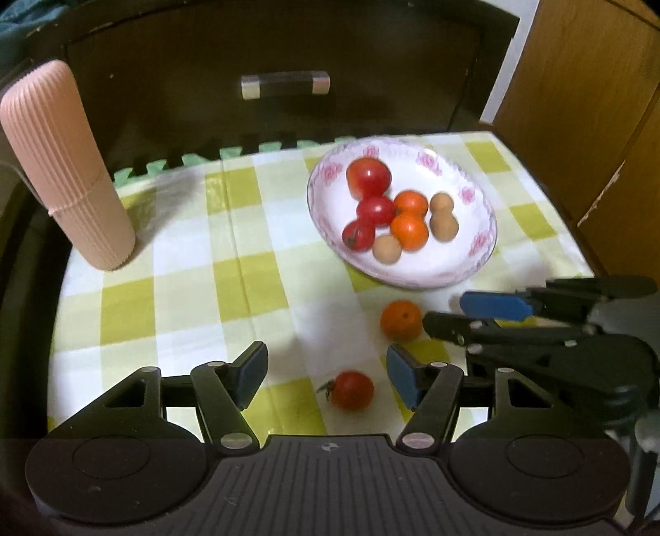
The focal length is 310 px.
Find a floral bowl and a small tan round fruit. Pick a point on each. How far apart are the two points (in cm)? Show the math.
Floral bowl: pixel (438, 265), depth: about 26.8 cm
Small tan round fruit: pixel (386, 248), depth: about 24.6 cm
Gap across the image: about 5.4 cm
Depth gap = 26.8 - 24.6 = 2.2 cm
Total distance = sqrt(gap across the image^2 + depth gap^2) = sqrt(5.4^2 + 2.2^2) = 5.8 cm
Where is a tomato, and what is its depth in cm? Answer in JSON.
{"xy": [367, 175], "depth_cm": 26.6}
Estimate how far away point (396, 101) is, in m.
0.323
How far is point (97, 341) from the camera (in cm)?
20.1
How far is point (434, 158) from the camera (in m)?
0.310
